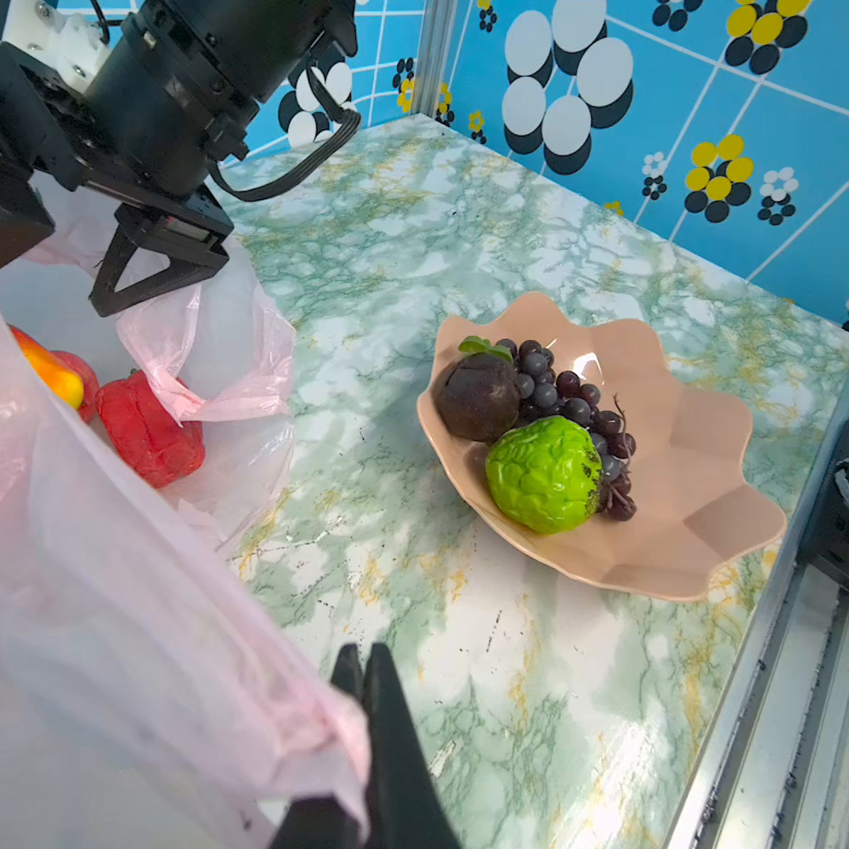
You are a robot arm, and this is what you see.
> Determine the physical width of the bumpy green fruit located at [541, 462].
6.8cm.
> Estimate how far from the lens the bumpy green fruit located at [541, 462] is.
29.5cm.
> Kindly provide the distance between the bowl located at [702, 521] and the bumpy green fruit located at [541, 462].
13.6cm.
